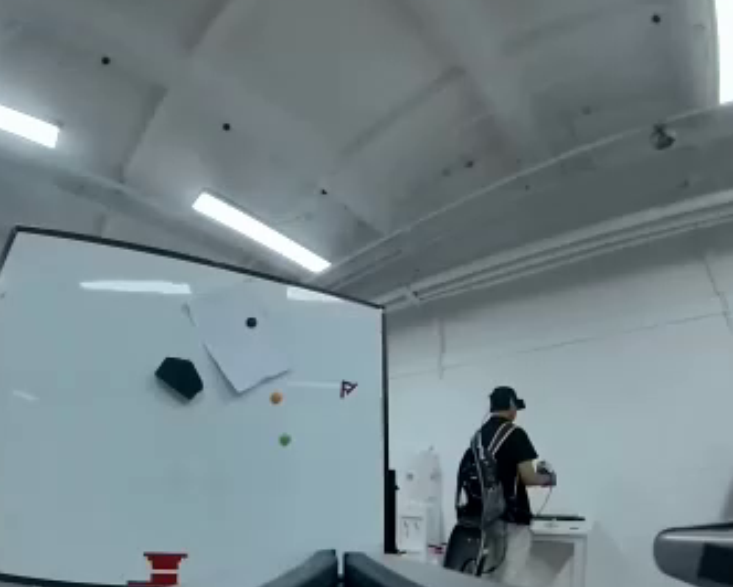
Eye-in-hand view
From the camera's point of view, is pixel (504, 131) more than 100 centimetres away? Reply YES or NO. YES.
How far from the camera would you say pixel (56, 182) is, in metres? Depth: 2.675 metres.
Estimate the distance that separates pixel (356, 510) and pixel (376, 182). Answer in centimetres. My estimate is 321.6 centimetres.
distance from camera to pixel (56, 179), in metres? That's 2.655 metres.
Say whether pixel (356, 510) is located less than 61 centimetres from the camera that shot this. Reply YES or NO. NO.
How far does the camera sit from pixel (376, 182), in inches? It's roughly 138.3 inches from the lens.
